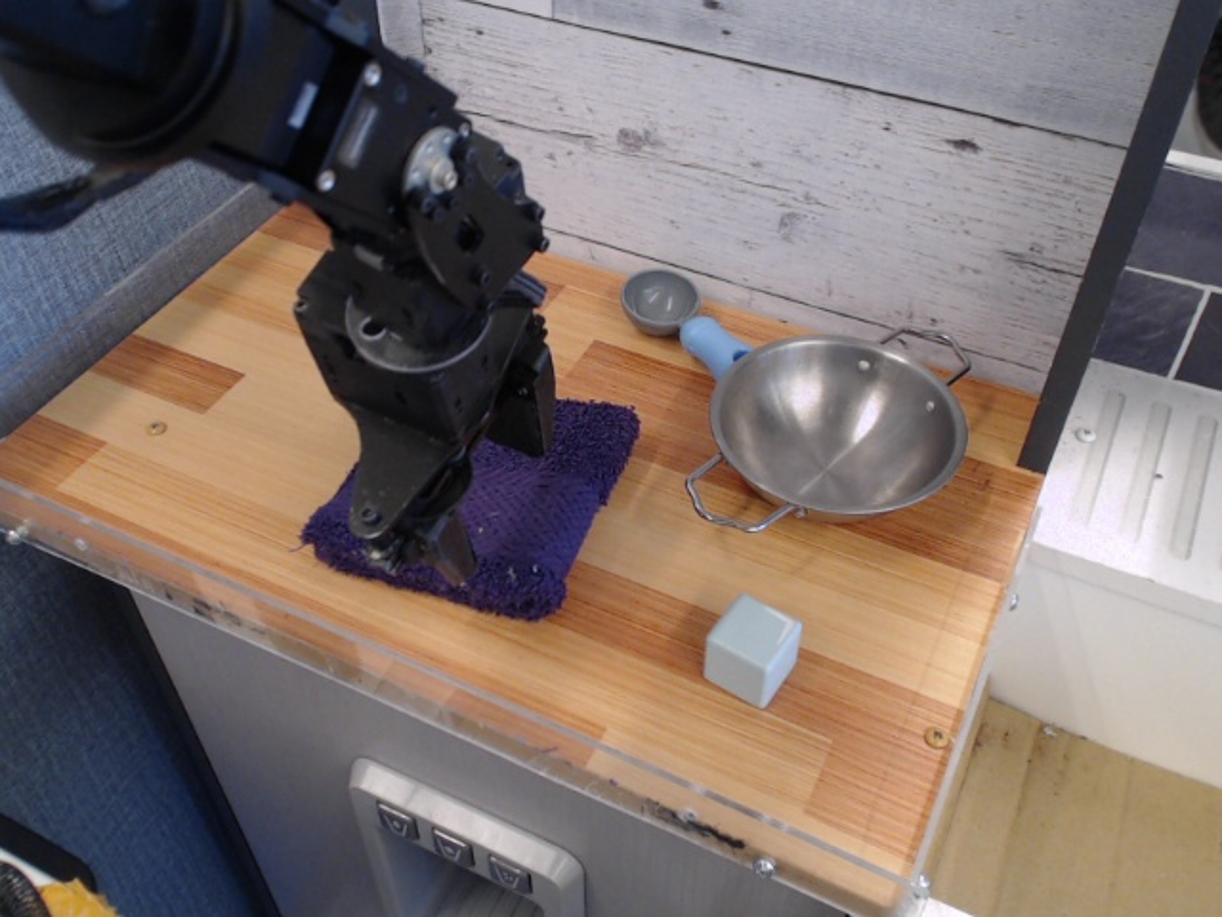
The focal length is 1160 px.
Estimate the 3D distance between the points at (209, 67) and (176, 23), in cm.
0.7
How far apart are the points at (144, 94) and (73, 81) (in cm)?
1.4
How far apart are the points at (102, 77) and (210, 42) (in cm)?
1.6
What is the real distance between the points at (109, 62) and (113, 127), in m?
0.014
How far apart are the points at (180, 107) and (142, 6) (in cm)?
1.6
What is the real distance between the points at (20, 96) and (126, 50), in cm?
2.6
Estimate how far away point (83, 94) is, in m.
0.177
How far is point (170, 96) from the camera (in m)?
0.175
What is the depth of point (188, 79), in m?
0.174
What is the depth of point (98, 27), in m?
0.162
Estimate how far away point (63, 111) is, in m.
0.178
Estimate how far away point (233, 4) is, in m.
0.175
